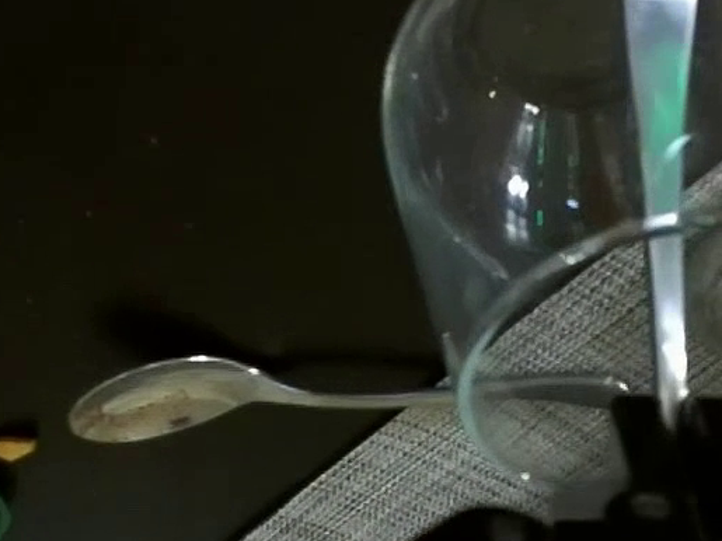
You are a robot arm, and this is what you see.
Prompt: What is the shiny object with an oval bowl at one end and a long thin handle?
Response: It is a spoon.

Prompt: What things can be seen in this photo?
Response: A clear glass, a spoon, a metal strip or handle, a grey woven mat, a dark surface

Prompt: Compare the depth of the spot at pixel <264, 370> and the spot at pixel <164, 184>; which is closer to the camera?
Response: The spot at pixel <164, 184>

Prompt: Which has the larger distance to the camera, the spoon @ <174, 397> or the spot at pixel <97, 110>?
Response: The spoon @ <174, 397>

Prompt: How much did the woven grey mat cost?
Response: Can't tell from the photo.

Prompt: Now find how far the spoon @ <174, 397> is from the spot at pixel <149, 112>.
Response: About 96 mm

